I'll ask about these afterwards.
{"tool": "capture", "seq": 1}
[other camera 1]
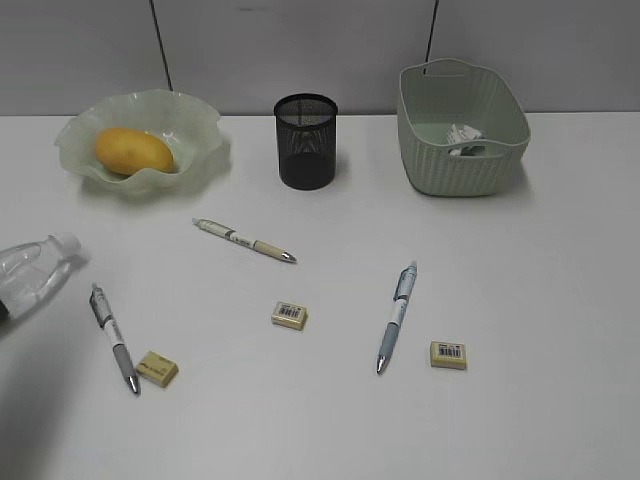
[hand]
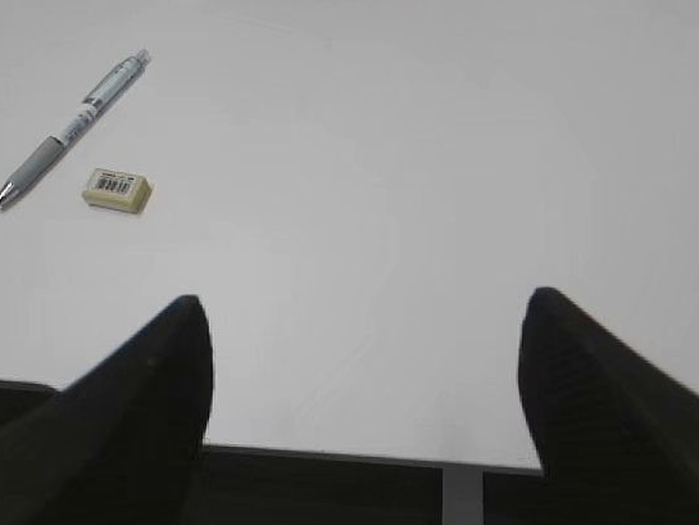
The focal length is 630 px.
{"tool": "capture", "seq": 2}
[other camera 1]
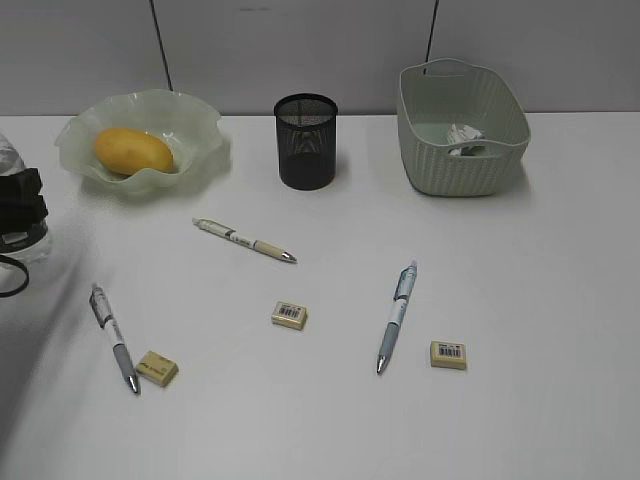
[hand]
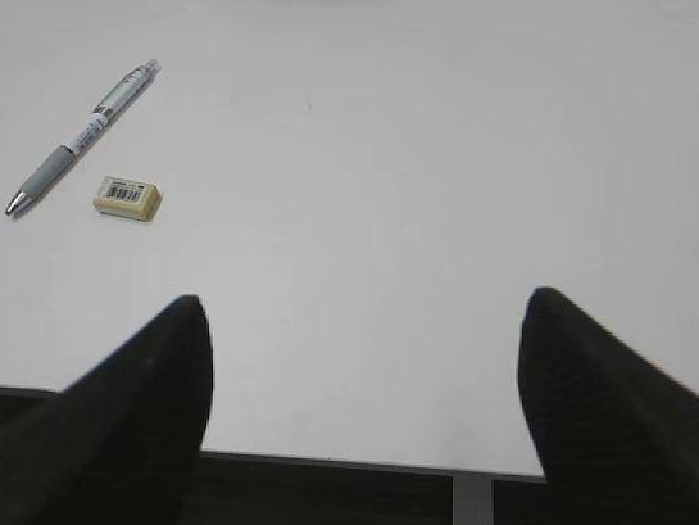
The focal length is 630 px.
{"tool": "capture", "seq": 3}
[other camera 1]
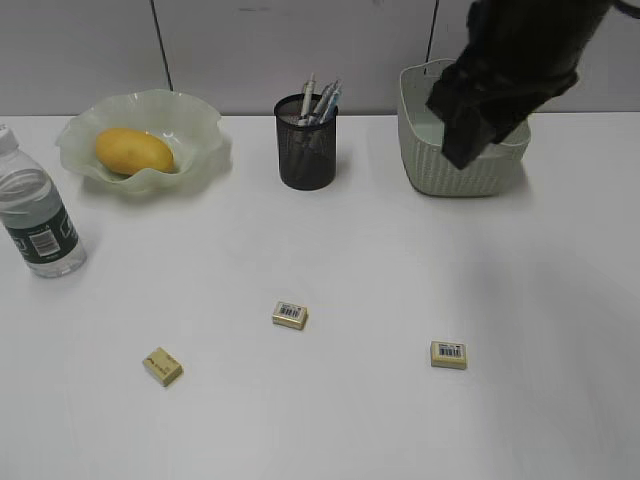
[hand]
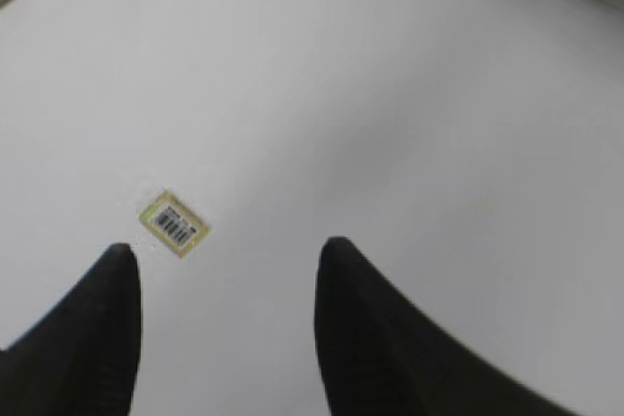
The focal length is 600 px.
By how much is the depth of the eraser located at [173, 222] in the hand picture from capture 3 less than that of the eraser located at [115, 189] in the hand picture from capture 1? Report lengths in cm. 5.8cm.
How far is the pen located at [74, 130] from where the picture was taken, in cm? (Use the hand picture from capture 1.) Approximately 41.1cm.
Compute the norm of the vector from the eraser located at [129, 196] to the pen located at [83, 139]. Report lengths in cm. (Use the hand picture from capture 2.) Approximately 6.4cm.
